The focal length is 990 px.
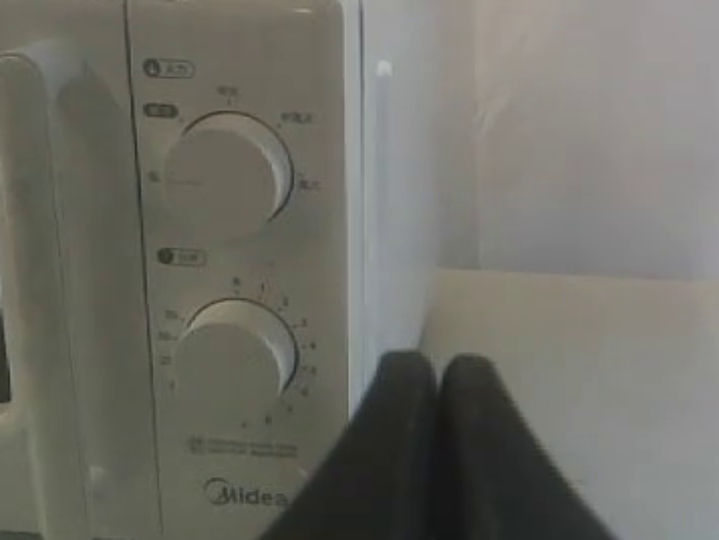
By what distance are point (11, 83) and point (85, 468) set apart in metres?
0.165

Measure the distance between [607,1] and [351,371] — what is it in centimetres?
43.3

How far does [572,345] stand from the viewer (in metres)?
0.632

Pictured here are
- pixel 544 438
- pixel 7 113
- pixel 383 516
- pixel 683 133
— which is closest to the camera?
pixel 383 516

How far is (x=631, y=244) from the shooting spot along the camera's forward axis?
76.3 cm

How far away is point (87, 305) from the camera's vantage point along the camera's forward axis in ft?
1.302

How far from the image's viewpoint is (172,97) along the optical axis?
0.359 meters

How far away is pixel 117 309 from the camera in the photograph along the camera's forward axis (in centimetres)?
39.8

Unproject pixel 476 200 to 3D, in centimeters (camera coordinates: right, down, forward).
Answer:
(9.2, -5.4, 77.7)

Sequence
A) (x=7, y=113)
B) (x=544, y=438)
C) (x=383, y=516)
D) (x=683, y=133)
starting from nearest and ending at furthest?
(x=383, y=516) < (x=7, y=113) < (x=544, y=438) < (x=683, y=133)

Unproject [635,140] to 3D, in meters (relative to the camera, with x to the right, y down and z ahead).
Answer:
(0.209, -0.098, 0.735)

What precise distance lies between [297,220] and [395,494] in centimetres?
28.7

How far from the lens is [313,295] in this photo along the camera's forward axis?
15.04 inches

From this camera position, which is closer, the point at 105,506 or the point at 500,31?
the point at 105,506

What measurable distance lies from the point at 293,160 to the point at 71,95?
82 mm

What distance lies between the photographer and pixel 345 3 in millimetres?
343

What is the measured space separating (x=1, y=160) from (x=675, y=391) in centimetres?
39.0

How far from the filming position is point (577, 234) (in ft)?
2.524

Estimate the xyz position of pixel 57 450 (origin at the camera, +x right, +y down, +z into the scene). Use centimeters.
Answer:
(-11.7, 6.9, 41.0)

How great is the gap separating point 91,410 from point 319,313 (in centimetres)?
10.4

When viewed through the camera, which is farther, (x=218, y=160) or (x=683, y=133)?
(x=683, y=133)

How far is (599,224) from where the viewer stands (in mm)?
763

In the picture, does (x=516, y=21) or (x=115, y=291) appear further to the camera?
(x=516, y=21)
